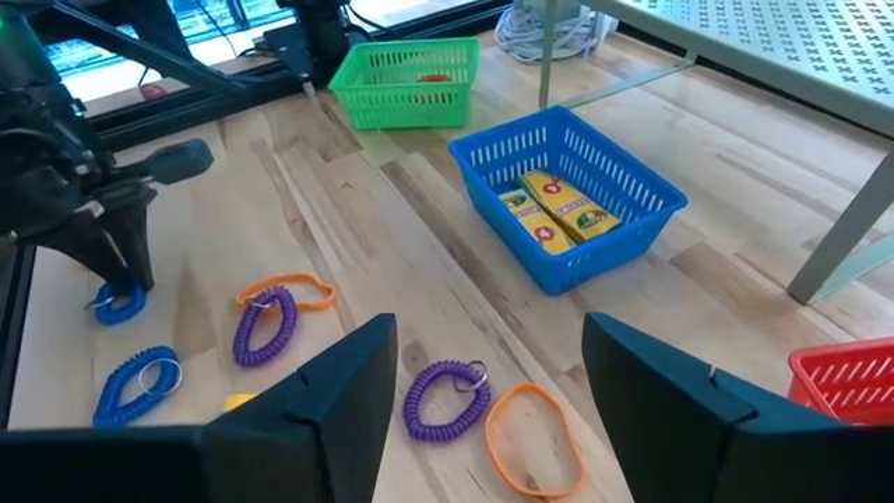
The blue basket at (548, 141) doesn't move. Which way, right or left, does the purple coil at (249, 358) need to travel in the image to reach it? Right
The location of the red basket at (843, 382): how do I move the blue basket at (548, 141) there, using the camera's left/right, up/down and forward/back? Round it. Right 12cm; down 17cm; back 18cm
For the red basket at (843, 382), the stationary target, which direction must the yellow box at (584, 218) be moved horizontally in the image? Right
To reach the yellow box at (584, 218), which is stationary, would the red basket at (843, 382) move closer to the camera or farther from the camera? Farther
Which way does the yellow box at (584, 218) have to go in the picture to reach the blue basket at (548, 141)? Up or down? Up
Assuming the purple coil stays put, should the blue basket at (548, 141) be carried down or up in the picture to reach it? Down
